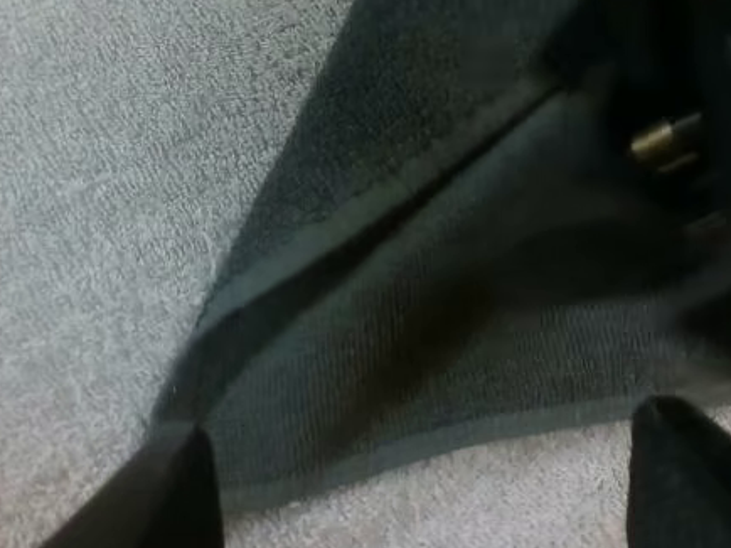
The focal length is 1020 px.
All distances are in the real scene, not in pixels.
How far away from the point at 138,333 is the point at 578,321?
134mm

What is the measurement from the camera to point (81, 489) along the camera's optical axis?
303 mm

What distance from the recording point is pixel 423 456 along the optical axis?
0.986 feet

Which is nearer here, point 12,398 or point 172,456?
point 172,456

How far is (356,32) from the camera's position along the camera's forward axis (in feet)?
1.115

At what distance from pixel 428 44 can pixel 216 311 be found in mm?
109

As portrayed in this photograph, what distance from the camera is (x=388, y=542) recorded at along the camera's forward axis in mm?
302

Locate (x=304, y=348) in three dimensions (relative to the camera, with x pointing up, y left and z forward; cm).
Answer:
(-2.1, 1.8, 29.5)

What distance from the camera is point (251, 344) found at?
0.299 m

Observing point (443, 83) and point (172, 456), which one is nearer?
point (172, 456)

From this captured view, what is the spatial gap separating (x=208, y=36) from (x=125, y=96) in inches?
1.39

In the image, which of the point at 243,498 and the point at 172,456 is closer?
the point at 172,456

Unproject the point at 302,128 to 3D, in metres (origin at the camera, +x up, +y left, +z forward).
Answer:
(0.047, 0.021, 0.333)

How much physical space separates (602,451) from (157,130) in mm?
174

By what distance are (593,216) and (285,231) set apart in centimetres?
9.5

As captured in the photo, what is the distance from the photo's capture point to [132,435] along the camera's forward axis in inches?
12.14

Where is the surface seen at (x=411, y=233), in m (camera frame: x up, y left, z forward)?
(0.012, -0.014, 0.307)

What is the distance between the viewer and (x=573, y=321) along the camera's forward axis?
306 millimetres

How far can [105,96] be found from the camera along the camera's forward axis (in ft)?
1.116

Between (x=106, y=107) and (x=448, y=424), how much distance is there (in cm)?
15.3

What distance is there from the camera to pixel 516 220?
311mm
